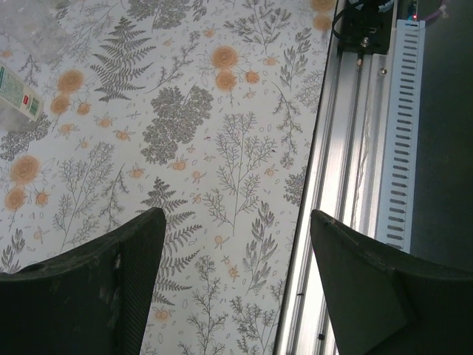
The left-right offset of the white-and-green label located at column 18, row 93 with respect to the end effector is 11 inches to the left.
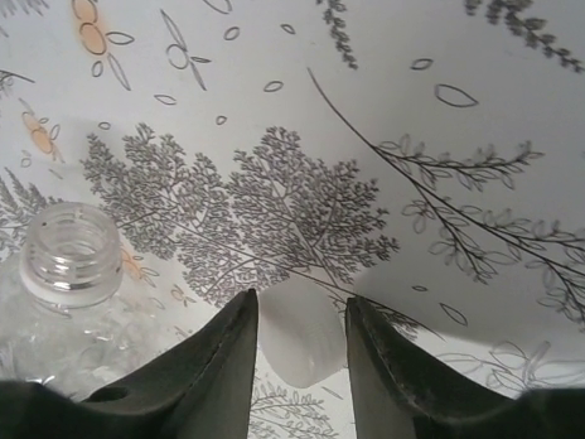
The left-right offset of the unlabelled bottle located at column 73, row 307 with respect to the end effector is 3 inches to the left.
